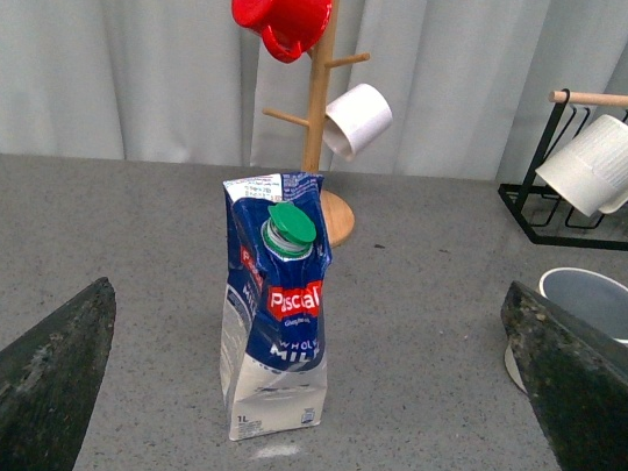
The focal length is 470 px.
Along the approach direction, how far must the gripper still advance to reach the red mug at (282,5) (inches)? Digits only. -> 14.2
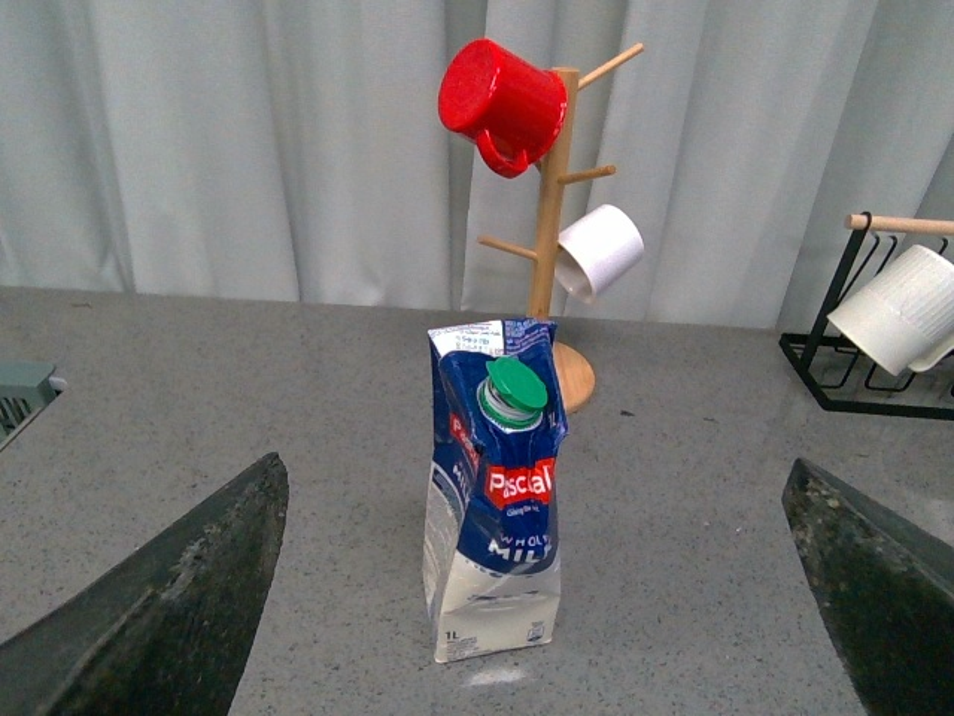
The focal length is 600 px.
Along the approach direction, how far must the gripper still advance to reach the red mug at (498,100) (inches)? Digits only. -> 14.1
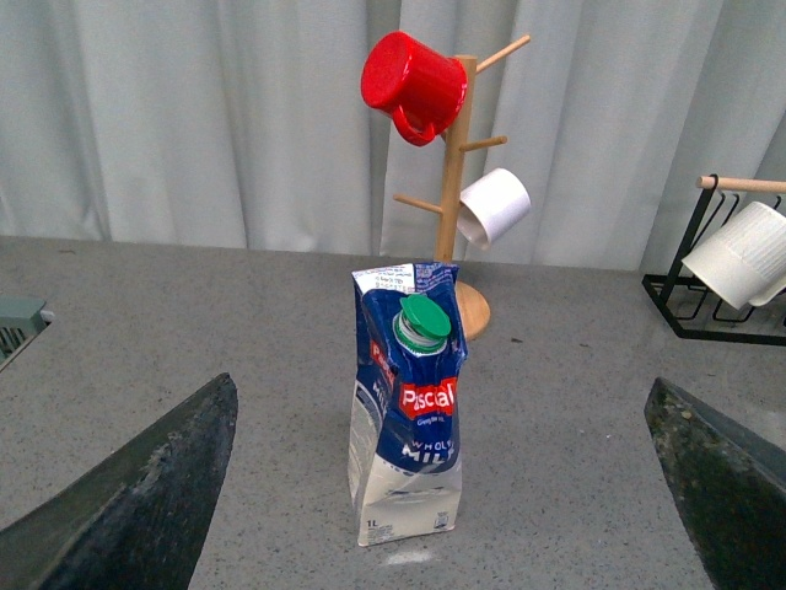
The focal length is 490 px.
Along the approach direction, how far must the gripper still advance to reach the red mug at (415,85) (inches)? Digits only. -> 14.2
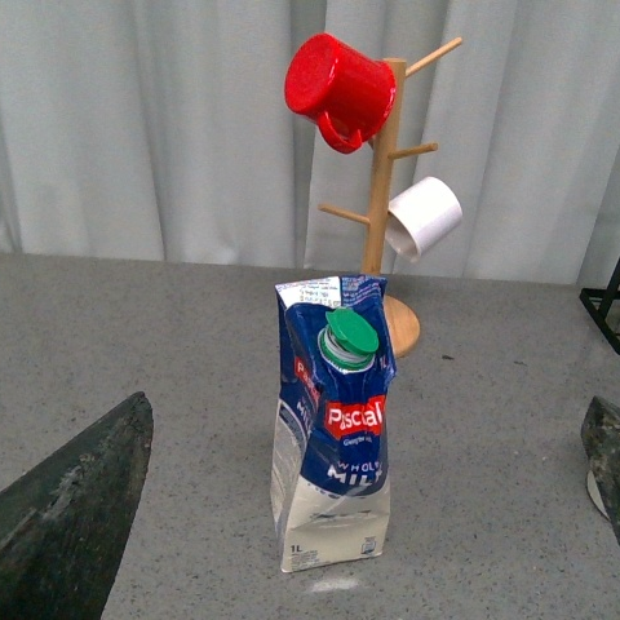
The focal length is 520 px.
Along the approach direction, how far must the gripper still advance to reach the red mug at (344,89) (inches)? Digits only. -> 14.2
